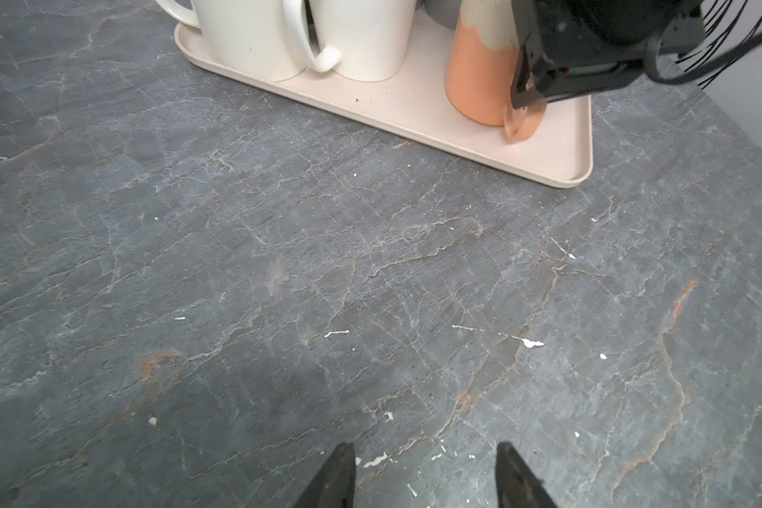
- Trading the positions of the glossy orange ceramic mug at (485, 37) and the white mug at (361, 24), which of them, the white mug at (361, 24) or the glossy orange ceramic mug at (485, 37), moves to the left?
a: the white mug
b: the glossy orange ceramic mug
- b
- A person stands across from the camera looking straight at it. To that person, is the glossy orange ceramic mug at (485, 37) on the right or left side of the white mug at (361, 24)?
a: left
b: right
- a
